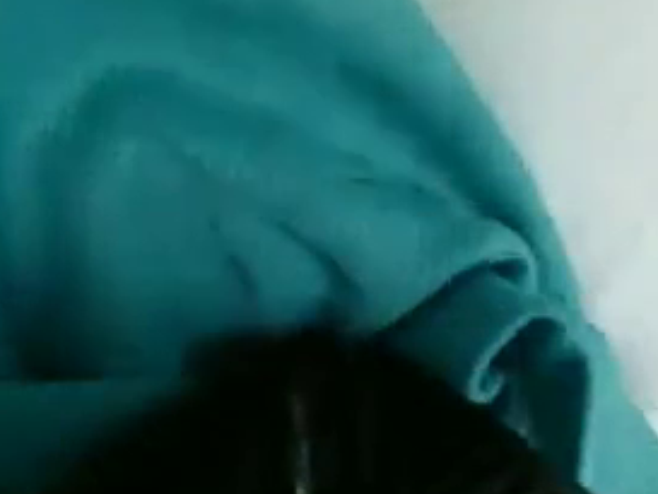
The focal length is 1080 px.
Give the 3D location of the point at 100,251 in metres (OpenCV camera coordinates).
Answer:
(-0.026, 0.001, 0.126)

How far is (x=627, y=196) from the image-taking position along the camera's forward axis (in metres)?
0.14

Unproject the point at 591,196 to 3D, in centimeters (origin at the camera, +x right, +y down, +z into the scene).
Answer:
(3.3, -0.6, 13.6)

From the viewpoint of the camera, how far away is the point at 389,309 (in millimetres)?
127

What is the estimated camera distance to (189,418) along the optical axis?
11.8 centimetres

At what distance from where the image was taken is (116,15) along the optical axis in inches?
4.67

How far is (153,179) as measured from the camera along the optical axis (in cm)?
12.4

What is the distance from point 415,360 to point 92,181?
0.04 meters

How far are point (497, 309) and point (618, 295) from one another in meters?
0.02

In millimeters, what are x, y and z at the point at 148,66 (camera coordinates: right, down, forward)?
(-20, -20, 121)

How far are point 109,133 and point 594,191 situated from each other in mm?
60

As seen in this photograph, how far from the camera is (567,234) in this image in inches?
5.39

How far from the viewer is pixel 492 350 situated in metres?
0.13

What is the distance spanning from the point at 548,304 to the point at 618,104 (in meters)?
0.03

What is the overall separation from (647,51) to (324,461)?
0.210 feet

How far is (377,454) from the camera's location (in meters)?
0.12

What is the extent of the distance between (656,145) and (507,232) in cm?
2.5

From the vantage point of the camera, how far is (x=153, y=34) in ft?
0.39
